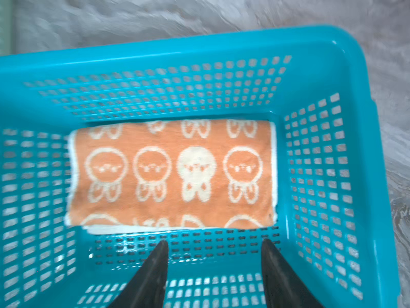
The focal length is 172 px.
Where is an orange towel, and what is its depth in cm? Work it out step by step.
Position in the image: (171, 173)
Endpoints: (75, 179), (275, 172)
Apparent size = √((275 − 75)² + (179 − 172)²) = 200 px
Actual size ≈ 25.1 cm
Distance = focal length × actual size ÷ apparent size = 172 × 25.1 ÷ 200 = 21.6 cm
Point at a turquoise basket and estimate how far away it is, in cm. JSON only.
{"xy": [165, 45], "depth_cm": 14.2}
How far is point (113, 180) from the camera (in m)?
0.22
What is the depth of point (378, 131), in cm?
13.3
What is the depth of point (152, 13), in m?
0.26
